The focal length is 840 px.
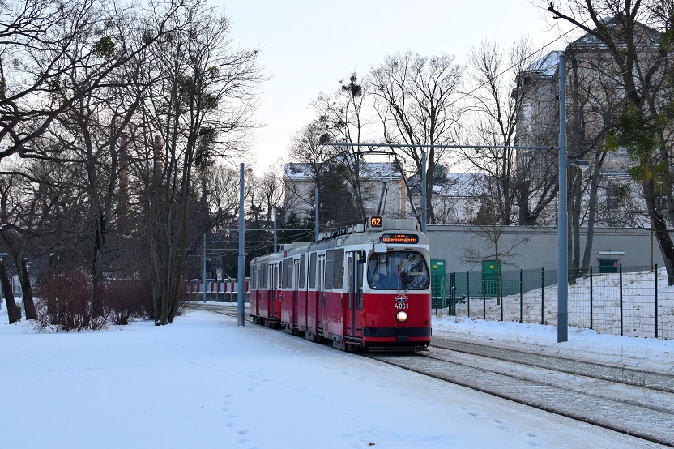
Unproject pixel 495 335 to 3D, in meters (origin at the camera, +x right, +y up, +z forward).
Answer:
(5.32, -3.72, 28.20)

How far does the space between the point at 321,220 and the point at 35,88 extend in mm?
56710

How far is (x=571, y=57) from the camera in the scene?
108 ft

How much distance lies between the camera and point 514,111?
54562 mm

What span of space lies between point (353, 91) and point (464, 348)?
37266 millimetres

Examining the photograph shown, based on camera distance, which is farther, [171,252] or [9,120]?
[171,252]

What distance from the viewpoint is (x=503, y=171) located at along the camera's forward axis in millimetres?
55329

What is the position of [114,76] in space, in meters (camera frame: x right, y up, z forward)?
(-4.29, 2.85, 16.06)

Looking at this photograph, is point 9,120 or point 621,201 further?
point 621,201

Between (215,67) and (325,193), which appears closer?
(215,67)

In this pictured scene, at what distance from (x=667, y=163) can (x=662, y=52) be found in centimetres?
367

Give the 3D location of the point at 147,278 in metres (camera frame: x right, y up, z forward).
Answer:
(-8.63, -2.45, 37.92)

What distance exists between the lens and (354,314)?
20.5 m

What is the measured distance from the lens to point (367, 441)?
324 inches

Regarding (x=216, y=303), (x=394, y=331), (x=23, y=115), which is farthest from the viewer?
(x=216, y=303)

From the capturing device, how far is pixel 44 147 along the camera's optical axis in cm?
1796

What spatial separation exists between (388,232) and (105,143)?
279 inches

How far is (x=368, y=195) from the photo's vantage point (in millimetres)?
64395

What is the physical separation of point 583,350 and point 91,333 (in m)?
15.8

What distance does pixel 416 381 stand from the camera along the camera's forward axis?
1375 centimetres

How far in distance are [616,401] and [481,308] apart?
25960mm

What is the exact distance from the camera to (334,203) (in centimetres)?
6793

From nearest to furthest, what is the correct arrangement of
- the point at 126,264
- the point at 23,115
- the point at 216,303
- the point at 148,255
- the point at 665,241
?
the point at 23,115
the point at 665,241
the point at 148,255
the point at 126,264
the point at 216,303
